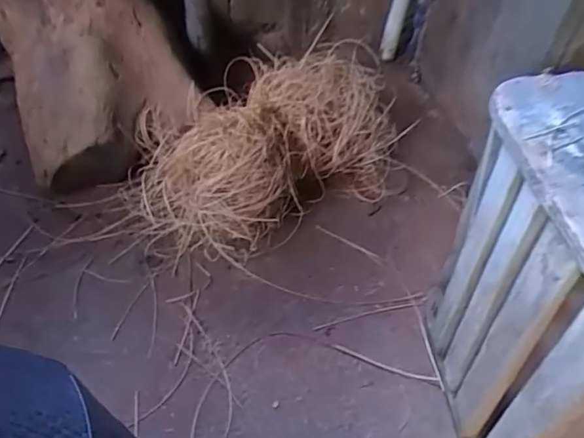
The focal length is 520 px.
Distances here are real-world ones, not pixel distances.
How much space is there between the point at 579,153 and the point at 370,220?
550 mm

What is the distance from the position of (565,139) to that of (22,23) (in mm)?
1053

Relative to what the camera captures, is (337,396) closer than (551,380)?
No

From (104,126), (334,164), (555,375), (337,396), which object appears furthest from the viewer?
(334,164)

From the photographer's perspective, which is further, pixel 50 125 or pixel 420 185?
pixel 420 185

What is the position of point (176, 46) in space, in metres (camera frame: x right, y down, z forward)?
(-0.247, -0.369, 1.113)

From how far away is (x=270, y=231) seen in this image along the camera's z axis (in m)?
1.053

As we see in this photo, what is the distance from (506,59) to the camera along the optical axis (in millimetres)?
1238

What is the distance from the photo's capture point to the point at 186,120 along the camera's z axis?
3.541 feet

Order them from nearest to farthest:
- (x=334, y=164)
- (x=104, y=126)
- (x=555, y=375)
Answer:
(x=555, y=375) < (x=104, y=126) < (x=334, y=164)

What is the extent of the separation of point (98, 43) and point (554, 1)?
0.943 meters

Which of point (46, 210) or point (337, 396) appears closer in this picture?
point (337, 396)

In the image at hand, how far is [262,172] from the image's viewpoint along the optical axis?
0.969m

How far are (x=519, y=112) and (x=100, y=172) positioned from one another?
2.636ft

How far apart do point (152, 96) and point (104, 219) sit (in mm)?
275

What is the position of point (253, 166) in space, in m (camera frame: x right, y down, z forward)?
(-0.070, -0.096, 0.963)

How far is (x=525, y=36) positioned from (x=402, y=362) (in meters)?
0.791

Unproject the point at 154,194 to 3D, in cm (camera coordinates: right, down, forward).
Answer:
(-27.4, -4.9, 103.6)

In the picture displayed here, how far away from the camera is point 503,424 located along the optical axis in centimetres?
64.5

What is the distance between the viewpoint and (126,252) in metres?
1.019

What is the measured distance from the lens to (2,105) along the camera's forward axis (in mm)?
1372

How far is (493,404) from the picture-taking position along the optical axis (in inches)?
27.54

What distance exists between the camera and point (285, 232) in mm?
1070
